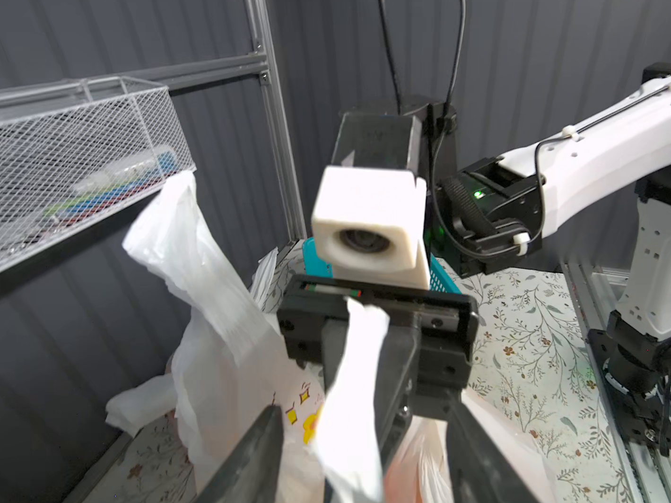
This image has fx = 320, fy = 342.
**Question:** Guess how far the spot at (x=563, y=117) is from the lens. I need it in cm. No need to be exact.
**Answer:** 58 centimetres

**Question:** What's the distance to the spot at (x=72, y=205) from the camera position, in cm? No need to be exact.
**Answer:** 37 centimetres

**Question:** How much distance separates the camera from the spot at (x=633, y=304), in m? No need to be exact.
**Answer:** 0.39 metres

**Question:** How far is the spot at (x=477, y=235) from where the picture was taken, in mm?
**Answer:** 212 millimetres

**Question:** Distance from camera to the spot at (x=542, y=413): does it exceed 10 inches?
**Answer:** Yes

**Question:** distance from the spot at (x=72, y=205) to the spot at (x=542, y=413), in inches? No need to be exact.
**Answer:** 27 inches

